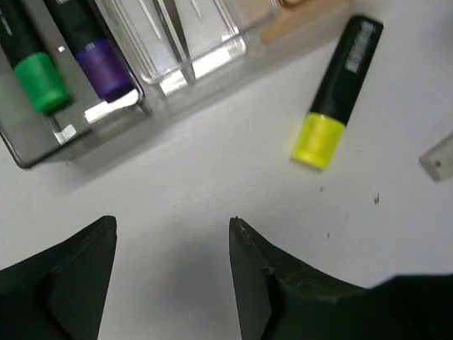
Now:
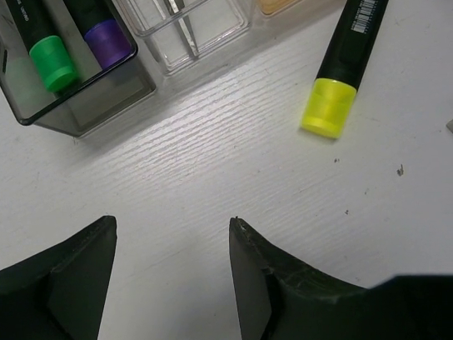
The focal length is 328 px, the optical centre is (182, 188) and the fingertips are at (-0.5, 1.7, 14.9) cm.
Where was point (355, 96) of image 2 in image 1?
[343, 132]
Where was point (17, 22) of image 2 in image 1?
out of view
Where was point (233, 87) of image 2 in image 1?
[229, 115]
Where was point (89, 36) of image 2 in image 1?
[81, 56]
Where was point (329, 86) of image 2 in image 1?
[320, 121]
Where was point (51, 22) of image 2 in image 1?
[37, 36]
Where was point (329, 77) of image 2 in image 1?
[321, 113]
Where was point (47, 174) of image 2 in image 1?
[39, 196]
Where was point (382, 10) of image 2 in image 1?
[373, 49]
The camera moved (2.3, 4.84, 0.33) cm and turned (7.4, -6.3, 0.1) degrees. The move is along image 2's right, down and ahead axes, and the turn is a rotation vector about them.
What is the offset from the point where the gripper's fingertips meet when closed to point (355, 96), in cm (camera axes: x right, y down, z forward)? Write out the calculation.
Same point in image 1: (343, 132)
Lens distortion: small
Corrected for the turn = (343, 132) rotated by (-7.4, 6.3, -0.1) degrees = (388, 172)
Disparity in y = 172 - 96 = 76 px
Pixels from centre = 172 - 188 = -16 px
Depth = (focal length × move down - pixels from centre × move ahead) / disparity = (328 × 4.84 - (-16) × 0.33) / 76 = (1587.52 - (-5.28)) / 76 = 1592.8 / 76 = 21.0 cm
Right of the camera = (x - centre x) × depth / focal length = (355 - 182) × 21.0 / 328 = 11.1 cm
Down from the camera = (y - centre y) × depth / focal length = (96 - 188) × 21.0 / 328 = -5.9 cm
Offset = (right, down, depth) - fingertips = (11.1, -5.9, 21.0) - (-0.5, 1.7, 14.9) = (11.6, -7.6, 6.1) cm
Between the fingers? no
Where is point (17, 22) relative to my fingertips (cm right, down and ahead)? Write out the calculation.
Same point in image 1: out of view, so can't triangulate
Estimated depth ≈ 24.0 cm
Right of the camera ≈ -12.3 cm
Down from the camera ≈ -12.3 cm
Offset = (right, down, depth) - fingertips = (-12.3, -12.3, 24.0) - (-0.5, 1.7, 14.9) = (-11.8, -14.0, 9.1) cm
Between the fingers? no
